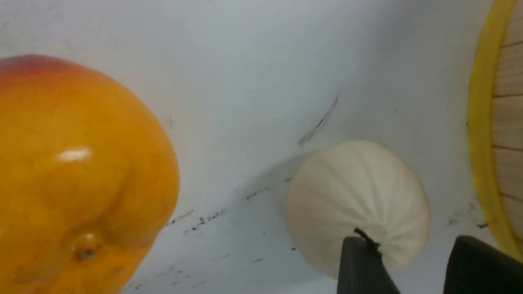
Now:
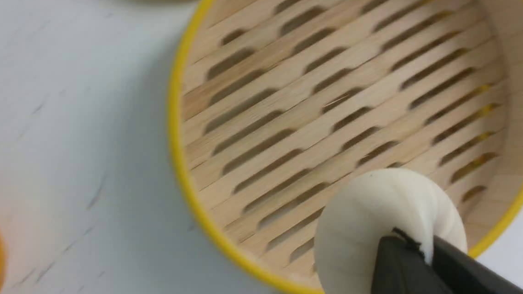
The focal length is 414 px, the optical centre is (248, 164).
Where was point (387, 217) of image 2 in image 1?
moved
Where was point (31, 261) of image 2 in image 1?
[189, 193]
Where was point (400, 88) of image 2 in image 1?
out of view
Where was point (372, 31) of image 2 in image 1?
out of view
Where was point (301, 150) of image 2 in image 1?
out of view
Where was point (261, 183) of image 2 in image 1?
out of view
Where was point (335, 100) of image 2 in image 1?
out of view
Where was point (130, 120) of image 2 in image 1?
[407, 7]
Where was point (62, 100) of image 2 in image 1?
out of view
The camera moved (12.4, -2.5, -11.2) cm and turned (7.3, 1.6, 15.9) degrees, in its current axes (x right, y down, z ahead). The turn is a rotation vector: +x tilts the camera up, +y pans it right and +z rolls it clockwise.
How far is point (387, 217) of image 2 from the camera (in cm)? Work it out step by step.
In image 1: it moved, so can't triangulate
Estimated depth: about 11.1 cm
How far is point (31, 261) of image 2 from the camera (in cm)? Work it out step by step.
In image 1: (189, 193)
Lens distortion: small
Without the rotation = (189, 193) rotated by (-7.3, -1.6, -15.9) degrees = (194, 264)
Shift in x = 194 - 31 = 163 px
Pixels from centre = 194 - 248 = -54 px
Depth = (focal length * move right - pixels from centre * move ahead) / shift = (414 * 12.4 - (-54) * (-11.2)) / 163 = (5133.6 - 604.8) / 163 = 4528.8 / 163 = 27.8 cm
